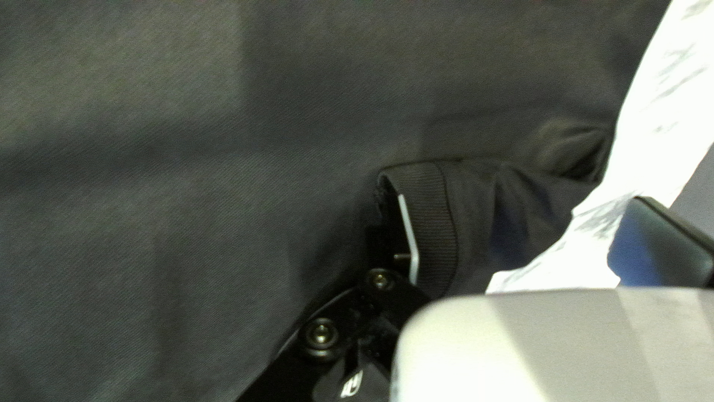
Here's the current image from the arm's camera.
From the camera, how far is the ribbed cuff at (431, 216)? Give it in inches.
6.2 in
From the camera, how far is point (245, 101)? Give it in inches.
4.7 in
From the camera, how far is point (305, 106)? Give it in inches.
5.2 in
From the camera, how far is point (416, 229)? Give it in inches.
6.1 in
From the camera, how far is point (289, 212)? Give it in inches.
6.0 in
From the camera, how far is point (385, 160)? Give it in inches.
6.4 in
